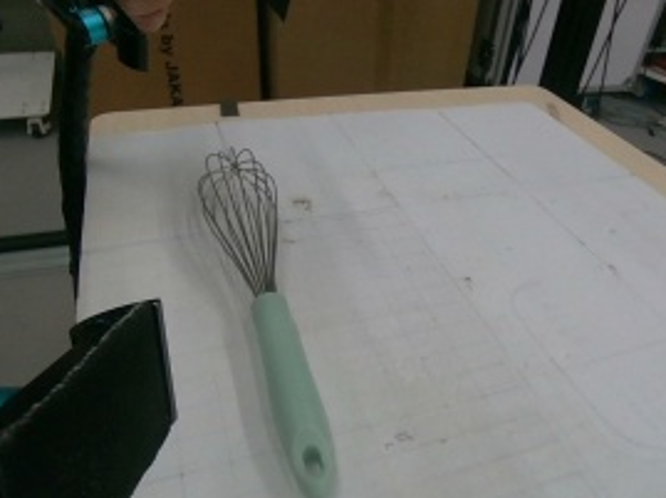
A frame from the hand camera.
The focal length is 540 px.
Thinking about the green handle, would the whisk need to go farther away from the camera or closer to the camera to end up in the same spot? closer
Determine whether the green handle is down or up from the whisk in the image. down
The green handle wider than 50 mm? no
